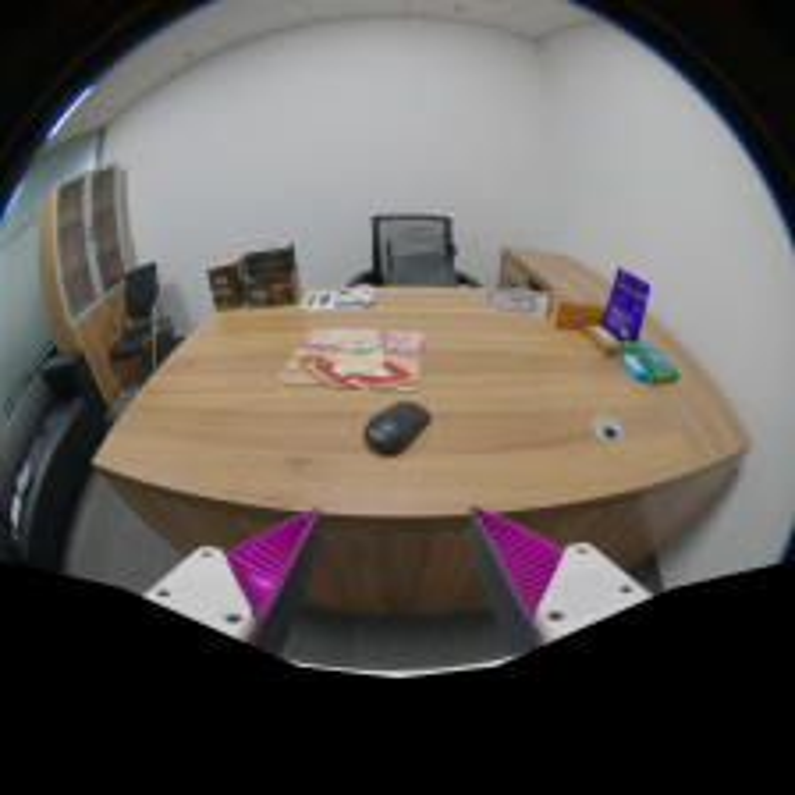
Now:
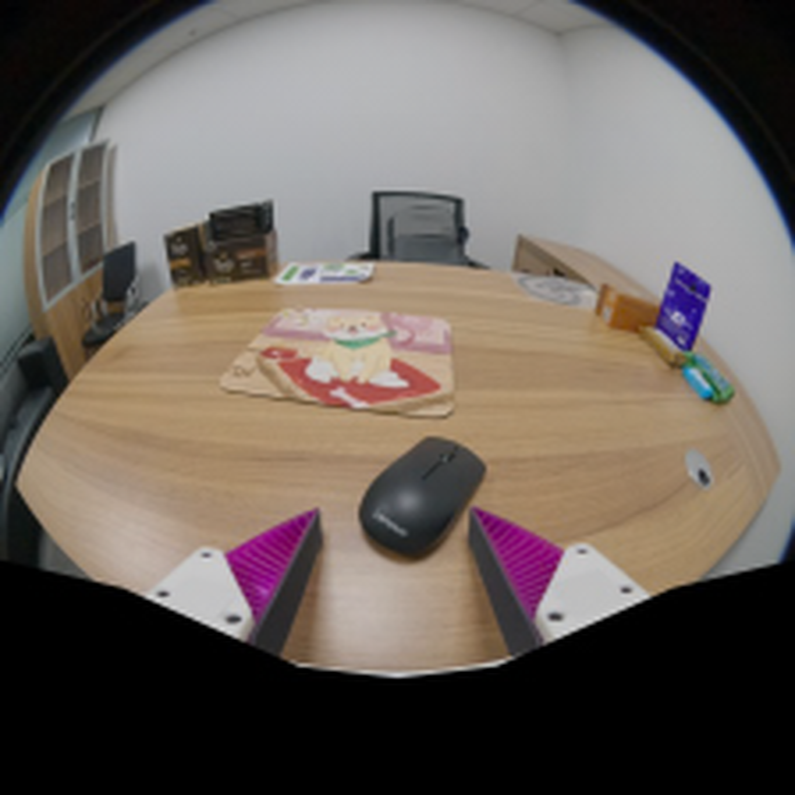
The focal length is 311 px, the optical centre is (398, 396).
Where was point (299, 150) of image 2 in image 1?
[304, 177]
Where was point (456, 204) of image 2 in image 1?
[445, 224]
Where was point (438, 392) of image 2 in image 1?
[410, 378]
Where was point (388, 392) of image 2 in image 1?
[381, 379]
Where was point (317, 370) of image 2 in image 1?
[339, 369]
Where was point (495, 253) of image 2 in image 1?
[483, 263]
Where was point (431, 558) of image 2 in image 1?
[399, 457]
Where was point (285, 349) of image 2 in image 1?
[317, 357]
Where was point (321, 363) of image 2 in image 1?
[340, 364]
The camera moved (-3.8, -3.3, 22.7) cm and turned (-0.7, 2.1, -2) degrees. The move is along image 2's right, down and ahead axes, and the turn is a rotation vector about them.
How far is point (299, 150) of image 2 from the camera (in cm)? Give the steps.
In image 1: (304, 177)
Lens distortion: too large to triangulate
Depth ≈ 127.6 cm
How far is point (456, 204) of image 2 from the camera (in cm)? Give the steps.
In image 1: (445, 224)
Lens distortion: too large to triangulate
Depth ≈ 122.3 cm
